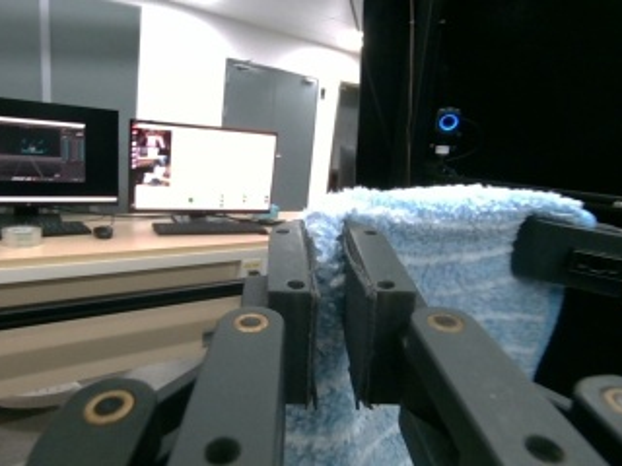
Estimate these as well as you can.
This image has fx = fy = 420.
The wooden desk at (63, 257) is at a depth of one hundred fourteen centimetres.
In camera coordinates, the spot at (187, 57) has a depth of four hundred thirteen centimetres.
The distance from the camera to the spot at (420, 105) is one hundred thirty-nine centimetres.
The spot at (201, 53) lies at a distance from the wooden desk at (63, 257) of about three hundred sixty-four centimetres.
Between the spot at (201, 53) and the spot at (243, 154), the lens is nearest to the spot at (243, 154).
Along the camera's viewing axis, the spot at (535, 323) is eighteen centimetres out.
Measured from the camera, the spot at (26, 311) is eighty-three centimetres away.
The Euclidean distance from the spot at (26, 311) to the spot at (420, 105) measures one hundred twenty-four centimetres.
